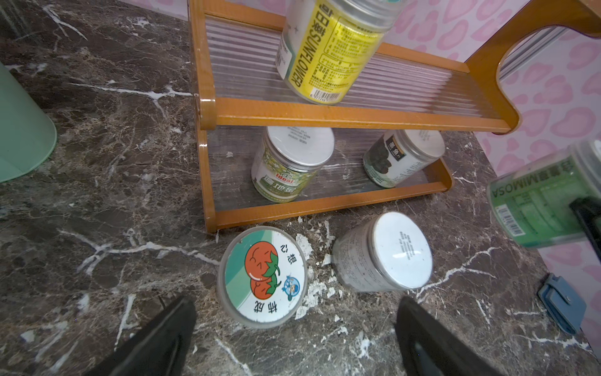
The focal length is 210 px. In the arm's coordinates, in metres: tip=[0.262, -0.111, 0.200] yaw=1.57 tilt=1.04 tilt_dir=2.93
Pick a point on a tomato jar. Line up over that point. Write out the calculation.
Tomato jar: at (263, 277)
Spot straight below the gripper: (253, 313)
Gap right in the image: about 0.006 m
Gap up in the image: about 0.027 m
Image right, in the arm's axes = (cos(yaw), sin(yaw)) = (cos(1.57), sin(1.57)) = (0.001, 1.000)
Image up, in the arm's axes = (-sin(yaw), cos(yaw)) = (-1.000, 0.001)
Move = gap right * image right + gap up * image up = 0.006 * (0.001, 1.000) + 0.027 * (-1.000, 0.001) = (-0.027, 0.006) m
New position = tip + move = (0.262, -0.111) + (-0.027, 0.006) = (0.235, -0.105) m
Length of the move = sqrt((-0.027)^2 + 0.006^2) = 0.028 m
Lined up already (within 0.02 m)? 0.028 >= 0.02, so no
